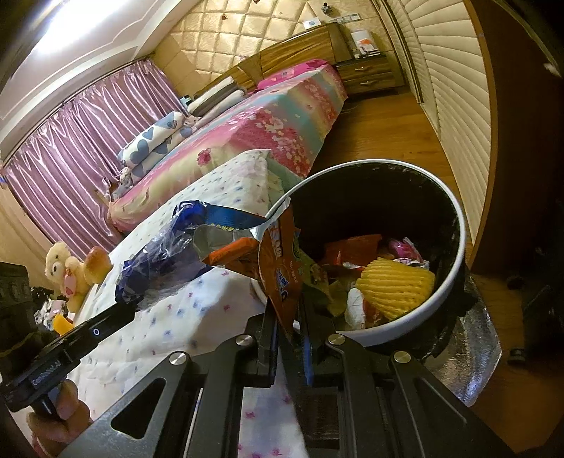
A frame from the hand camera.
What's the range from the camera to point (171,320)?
181 mm.

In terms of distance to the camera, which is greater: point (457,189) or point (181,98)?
Point (181,98) is the farther one.

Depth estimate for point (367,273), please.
Its depth is about 205 mm.

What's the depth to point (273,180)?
Maybe 377 mm.

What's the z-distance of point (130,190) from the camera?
Around 1413 mm.

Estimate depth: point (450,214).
143 mm from the camera.

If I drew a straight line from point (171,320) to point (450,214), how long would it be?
Close to 270 mm.

